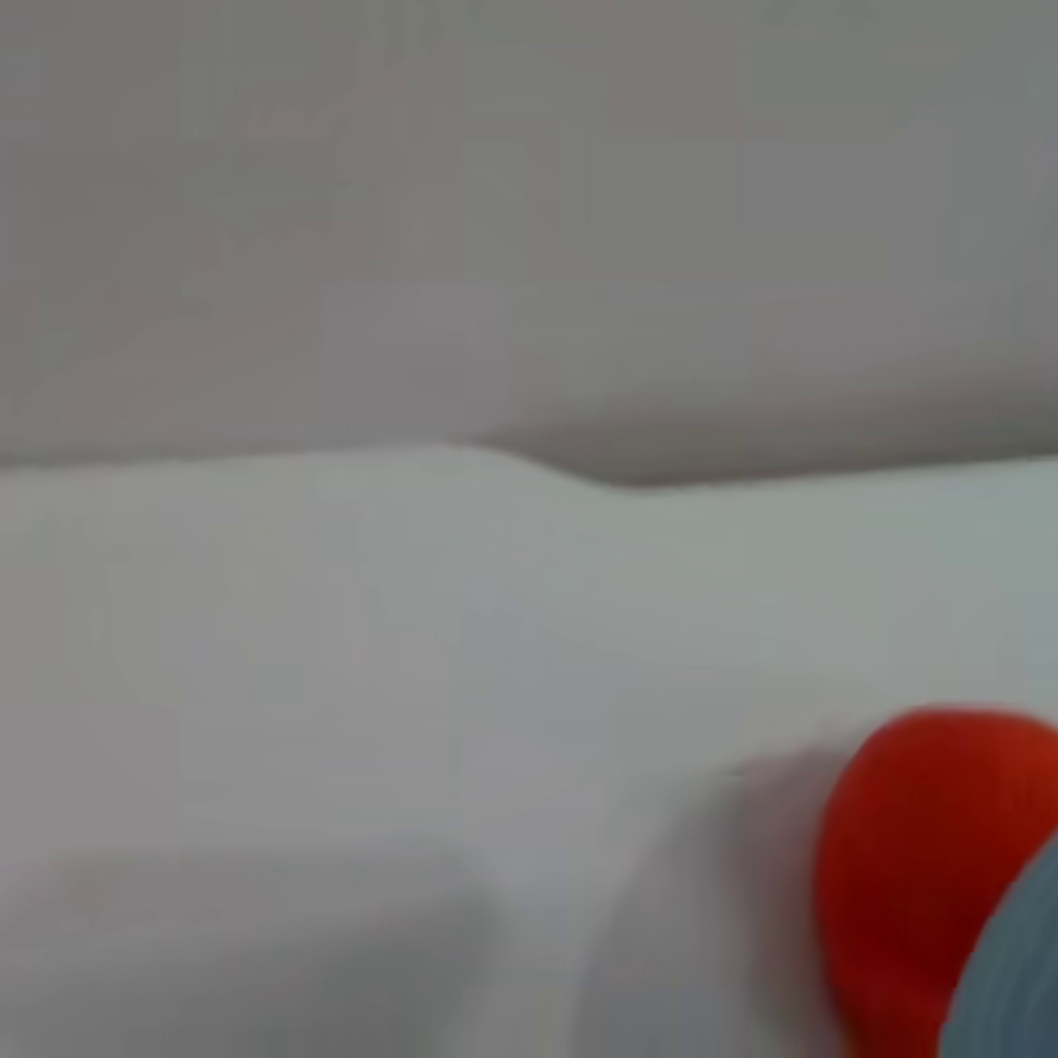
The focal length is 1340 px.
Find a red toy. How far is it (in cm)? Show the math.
Position in the image: (953, 794)
Edges: (835, 998), (1016, 715)
Span in the image = sqrt((1016 - 835)^2 + (998 - 715)^2) = 336 px
Real span ≈ 7.4 cm
Distance = focal length * real span / span in the image = 1340 * 7.4 / 336 = 29.5 cm
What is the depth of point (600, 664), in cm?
35.4
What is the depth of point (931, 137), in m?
0.353
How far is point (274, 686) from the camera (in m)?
0.328
